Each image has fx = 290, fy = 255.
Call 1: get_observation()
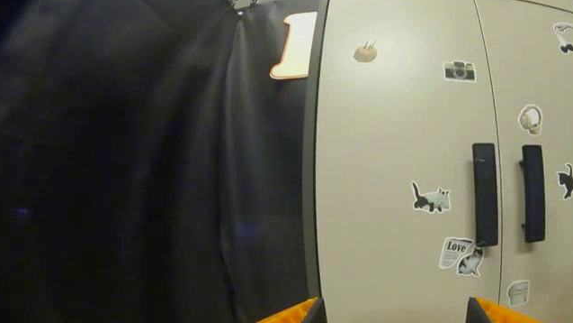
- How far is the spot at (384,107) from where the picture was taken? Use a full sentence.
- The distance between the lens and the spot at (384,107) is 352 millimeters.
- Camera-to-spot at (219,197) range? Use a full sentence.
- The distance from the camera to the spot at (219,197) comes out to 896 millimeters.
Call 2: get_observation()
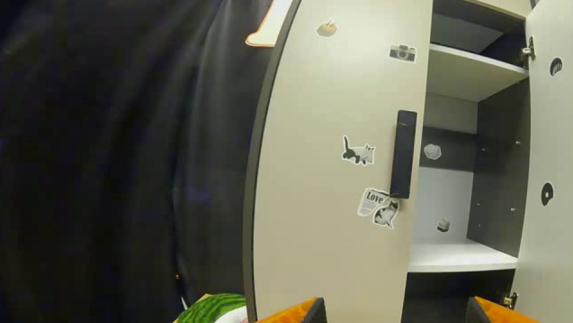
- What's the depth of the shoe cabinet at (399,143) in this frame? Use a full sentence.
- The distance from the camera to the shoe cabinet at (399,143) is 381 millimeters.
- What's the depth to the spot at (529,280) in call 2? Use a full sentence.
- The camera is separated from the spot at (529,280) in call 2 by 319 millimeters.
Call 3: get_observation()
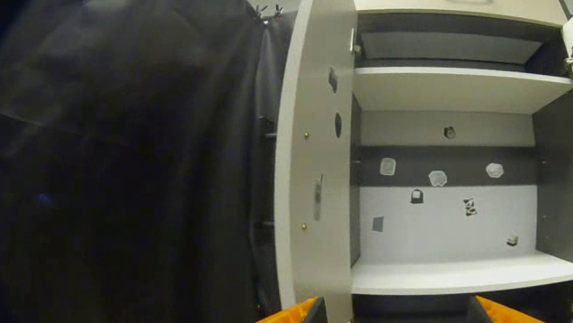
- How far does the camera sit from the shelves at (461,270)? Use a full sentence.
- The distance from the camera to the shelves at (461,270) comes out to 485 millimeters.
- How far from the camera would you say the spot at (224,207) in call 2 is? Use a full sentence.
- The spot at (224,207) in call 2 is at a depth of 911 millimeters.
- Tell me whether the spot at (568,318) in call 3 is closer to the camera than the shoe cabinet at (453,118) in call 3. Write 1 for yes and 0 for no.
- 1
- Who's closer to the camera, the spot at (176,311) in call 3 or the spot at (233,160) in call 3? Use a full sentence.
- The nearer to the camera, of the spot at (176,311) in call 3 and the spot at (233,160) in call 3, is the spot at (176,311) in call 3.
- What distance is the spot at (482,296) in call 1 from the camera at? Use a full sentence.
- Measured from the camera, the spot at (482,296) in call 1 is 280 millimeters away.
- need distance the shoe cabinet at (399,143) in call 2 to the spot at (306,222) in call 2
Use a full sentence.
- Taking depth into account, the shoe cabinet at (399,143) in call 2 and the spot at (306,222) in call 2 are 192 millimeters apart.
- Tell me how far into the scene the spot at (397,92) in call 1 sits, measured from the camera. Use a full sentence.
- The z-distance from the camera to the spot at (397,92) in call 1 is 350 millimeters.
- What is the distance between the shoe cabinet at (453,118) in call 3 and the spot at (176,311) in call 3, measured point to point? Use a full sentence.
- A straight line from the shoe cabinet at (453,118) in call 3 to the spot at (176,311) in call 3 would be 928 millimeters long.
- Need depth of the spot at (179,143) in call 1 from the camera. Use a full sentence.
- The distance from the camera to the spot at (179,143) in call 1 is 727 millimeters.
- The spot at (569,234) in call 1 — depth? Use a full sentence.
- The distance from the camera to the spot at (569,234) in call 1 comes out to 244 millimeters.
